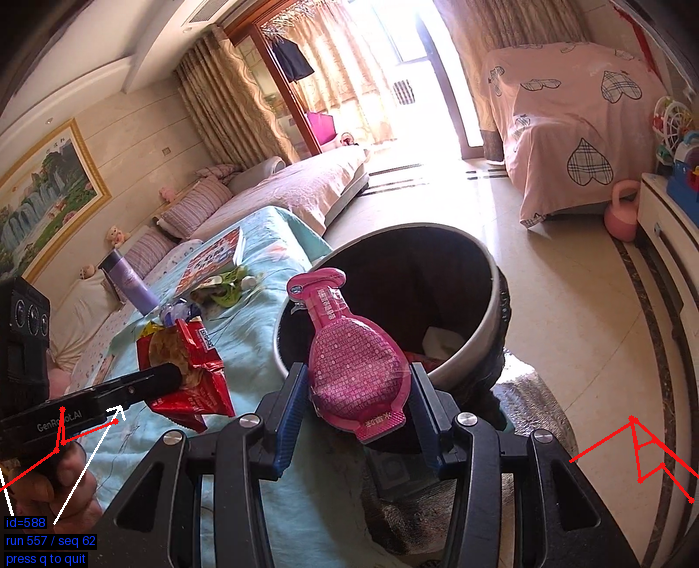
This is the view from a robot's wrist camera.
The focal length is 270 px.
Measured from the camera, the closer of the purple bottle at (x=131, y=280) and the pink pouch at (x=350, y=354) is the pink pouch.
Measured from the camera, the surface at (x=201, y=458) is six centimetres away.
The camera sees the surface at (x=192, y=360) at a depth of fourteen centimetres.
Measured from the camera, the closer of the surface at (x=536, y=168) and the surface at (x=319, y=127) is the surface at (x=536, y=168).
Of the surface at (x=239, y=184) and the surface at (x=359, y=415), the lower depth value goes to the surface at (x=359, y=415).
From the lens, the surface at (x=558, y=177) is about seventy centimetres away.
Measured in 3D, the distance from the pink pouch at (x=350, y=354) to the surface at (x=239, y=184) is two hundred seventy-three centimetres.
